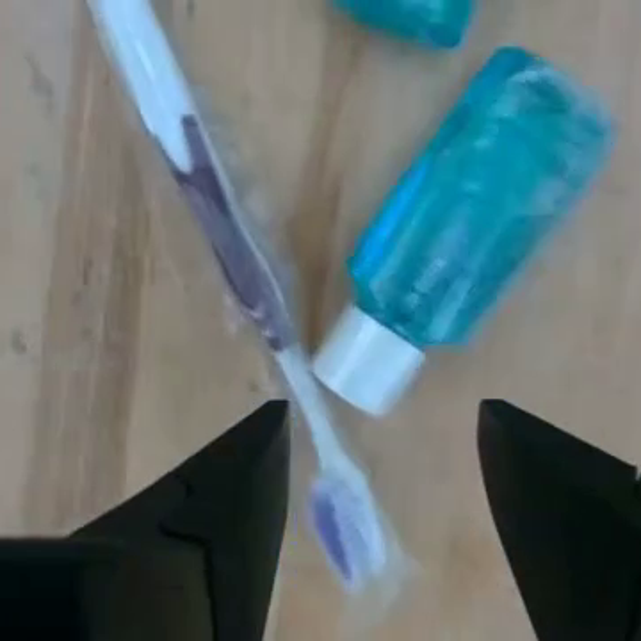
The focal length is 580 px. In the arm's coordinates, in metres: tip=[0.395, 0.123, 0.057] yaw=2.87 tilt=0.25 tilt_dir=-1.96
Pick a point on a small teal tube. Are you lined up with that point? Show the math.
Small teal tube: pixel (494, 184)
Where the gripper would land: (366, 380)
Error right in the picture ~ 0.030 m
Error up in the picture ~ 0.049 m
Picture right, in the arm's axes = (cos(yaw), sin(yaw)) = (cos(2.87), sin(2.87)) = (-0.963, 0.268)
Picture up, in the arm's axes = (-sin(yaw), cos(yaw)) = (-0.268, -0.963)
Move = error right * picture right + error up * picture up = 0.030 * (-0.963, 0.268) + 0.049 * (-0.268, -0.963) = (-0.042, -0.039) m
Target = tip + move = (0.395, 0.123) + (-0.042, -0.039) = (0.353, 0.084) m
Distance to move = sqrt((-0.042)**2 + (-0.039)**2) = 0.057 m
Lined up (within 0.02 m)? 0.057 >= 0.02, so no
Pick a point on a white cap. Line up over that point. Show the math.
White cap: pixel (367, 362)
Where the gripper would land: (366, 380)
Error right in the picture ~ 0.001 m
Error up in the picture ~ 0.005 m
Picture right, in the arm's axes = (cos(yaw), sin(yaw)) = (cos(2.87), sin(2.87)) = (-0.963, 0.268)
Picture up, in the arm's axes = (-sin(yaw), cos(yaw)) = (-0.268, -0.963)
Move = error right * picture right + error up * picture up = 0.001 * (-0.963, 0.268) + 0.005 * (-0.268, -0.963) = (-0.002, -0.005) m
Target = tip + move = (0.395, 0.123) + (-0.002, -0.005) = (0.393, 0.118) m
Distance to move = sqrt((-0.002)**2 + (-0.005)**2) = 0.005 m
Lined up already (within 0.02 m)? 0.005 < 0.02, so yes
